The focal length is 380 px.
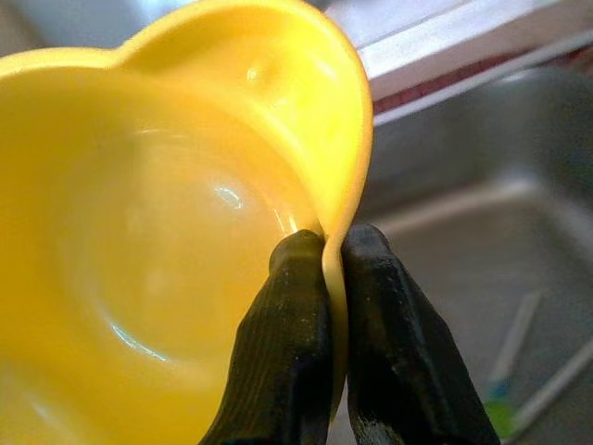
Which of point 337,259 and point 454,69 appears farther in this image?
point 454,69

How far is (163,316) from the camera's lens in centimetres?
12.5

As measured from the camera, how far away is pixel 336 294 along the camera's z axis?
6.8 centimetres

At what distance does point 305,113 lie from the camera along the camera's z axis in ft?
0.299

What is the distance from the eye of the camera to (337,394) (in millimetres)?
68

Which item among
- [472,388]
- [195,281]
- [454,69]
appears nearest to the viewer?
[472,388]

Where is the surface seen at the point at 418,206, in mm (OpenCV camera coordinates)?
(141, -15, 421)

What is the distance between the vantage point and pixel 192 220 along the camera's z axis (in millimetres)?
120

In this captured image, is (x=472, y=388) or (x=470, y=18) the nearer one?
(x=472, y=388)

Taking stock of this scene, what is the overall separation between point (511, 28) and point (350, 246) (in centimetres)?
41.5

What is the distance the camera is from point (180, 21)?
0.075 m

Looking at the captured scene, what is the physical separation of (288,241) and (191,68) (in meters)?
0.047

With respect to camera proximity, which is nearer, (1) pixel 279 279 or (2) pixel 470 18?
(1) pixel 279 279

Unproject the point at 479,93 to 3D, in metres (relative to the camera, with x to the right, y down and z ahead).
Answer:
(0.170, -0.117, 0.338)

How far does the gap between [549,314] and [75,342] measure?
33.9cm

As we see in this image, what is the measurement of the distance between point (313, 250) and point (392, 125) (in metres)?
0.319

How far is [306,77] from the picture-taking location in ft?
0.276

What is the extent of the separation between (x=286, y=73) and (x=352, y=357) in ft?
0.207

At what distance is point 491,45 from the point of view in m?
0.363

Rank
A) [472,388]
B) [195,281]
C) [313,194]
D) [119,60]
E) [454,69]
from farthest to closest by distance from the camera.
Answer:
[454,69], [195,281], [313,194], [119,60], [472,388]

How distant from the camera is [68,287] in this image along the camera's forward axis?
0.397 ft

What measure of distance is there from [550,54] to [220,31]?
34.3 cm

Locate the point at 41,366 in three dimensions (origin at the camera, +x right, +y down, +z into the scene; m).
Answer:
(-0.084, 0.049, 0.122)
